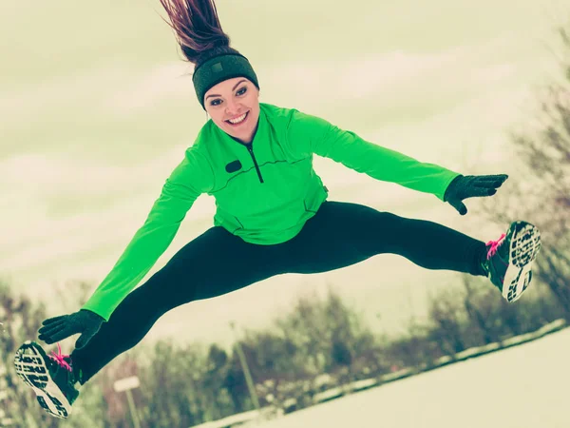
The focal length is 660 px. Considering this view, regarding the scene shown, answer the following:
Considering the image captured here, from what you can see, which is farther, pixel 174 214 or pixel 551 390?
pixel 551 390

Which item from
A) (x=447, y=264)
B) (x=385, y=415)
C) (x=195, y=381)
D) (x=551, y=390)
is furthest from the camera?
(x=195, y=381)

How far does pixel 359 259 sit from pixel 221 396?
29.8 meters

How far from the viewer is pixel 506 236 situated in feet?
10.2

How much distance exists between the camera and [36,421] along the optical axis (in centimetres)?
2103

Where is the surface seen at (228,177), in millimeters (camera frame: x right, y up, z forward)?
(-305, 198, 3543)

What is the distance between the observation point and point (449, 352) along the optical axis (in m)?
30.8

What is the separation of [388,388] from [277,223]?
1245 centimetres

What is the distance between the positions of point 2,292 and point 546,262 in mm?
18708

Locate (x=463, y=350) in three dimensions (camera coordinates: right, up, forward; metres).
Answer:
(8.25, -6.31, 30.34)

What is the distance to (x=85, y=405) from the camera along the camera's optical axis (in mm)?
22969

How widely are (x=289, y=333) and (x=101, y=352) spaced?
29.1 metres

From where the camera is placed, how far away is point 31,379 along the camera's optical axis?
3.27 m

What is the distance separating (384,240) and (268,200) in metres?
0.66

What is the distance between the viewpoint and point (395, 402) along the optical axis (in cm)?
970

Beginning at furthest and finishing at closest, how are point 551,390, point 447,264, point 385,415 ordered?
1. point 385,415
2. point 551,390
3. point 447,264

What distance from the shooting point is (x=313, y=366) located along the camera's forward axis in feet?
105

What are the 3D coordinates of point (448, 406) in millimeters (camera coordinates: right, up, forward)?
(1881, -2208, 7523)

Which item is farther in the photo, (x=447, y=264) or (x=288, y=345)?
(x=288, y=345)

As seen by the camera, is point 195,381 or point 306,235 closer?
point 306,235

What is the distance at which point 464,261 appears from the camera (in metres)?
3.37

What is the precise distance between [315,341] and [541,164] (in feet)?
53.1

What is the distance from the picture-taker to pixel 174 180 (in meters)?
3.50
